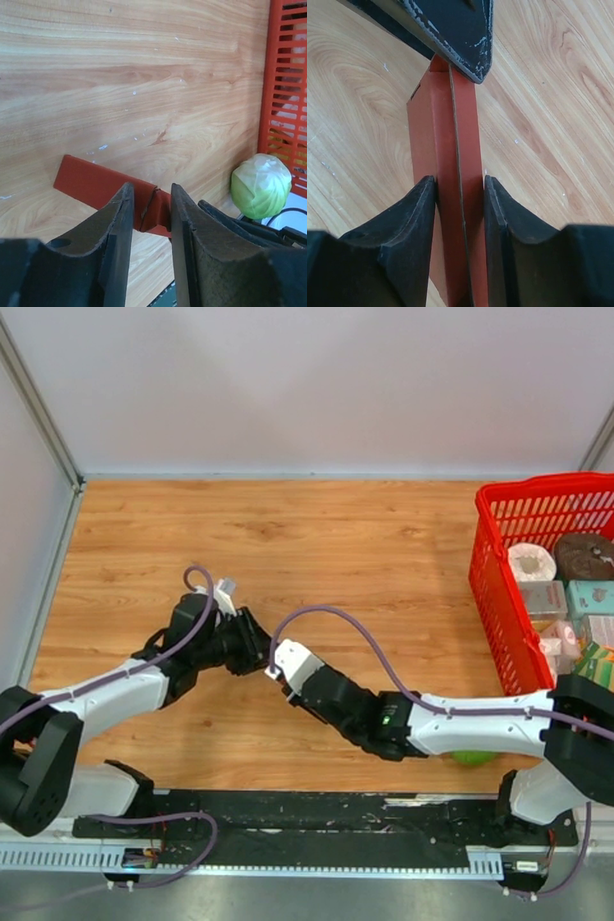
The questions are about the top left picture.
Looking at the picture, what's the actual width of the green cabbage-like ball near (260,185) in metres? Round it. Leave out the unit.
0.09
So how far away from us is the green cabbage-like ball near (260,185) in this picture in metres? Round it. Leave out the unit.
0.40
